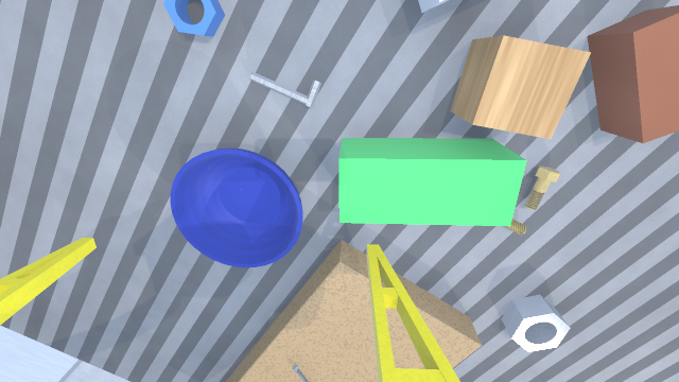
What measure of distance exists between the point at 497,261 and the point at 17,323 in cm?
45.1

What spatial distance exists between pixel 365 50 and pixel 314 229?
0.436 ft

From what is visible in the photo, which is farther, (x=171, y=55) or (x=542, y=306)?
(x=542, y=306)

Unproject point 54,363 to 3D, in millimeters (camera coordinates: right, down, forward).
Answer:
(-1058, 640, 1149)

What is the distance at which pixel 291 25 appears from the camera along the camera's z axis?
186mm

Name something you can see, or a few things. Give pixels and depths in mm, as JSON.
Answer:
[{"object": "box", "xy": [344, 329], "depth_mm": 243}, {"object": "bolt", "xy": [541, 186], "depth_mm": 209}, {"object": "nut", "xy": [185, 20], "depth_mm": 179}, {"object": "bowl", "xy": [237, 207], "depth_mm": 234}, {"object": "hex key", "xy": [288, 90], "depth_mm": 197}, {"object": "block", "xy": [429, 181], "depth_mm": 173}]

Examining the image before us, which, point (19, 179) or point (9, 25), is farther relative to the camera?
point (19, 179)

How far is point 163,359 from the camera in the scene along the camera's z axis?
1.030 ft

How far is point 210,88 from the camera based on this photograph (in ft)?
0.667

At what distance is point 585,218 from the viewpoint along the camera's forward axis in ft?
0.745

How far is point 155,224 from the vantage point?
9.78 inches

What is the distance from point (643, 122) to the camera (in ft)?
0.547

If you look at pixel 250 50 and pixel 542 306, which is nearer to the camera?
pixel 250 50

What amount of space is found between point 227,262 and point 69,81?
160 mm

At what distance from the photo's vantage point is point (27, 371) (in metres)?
1.090

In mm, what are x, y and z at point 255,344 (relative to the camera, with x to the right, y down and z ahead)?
(-81, 148, 298)

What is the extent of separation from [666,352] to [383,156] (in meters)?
0.330

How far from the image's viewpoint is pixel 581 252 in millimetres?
239
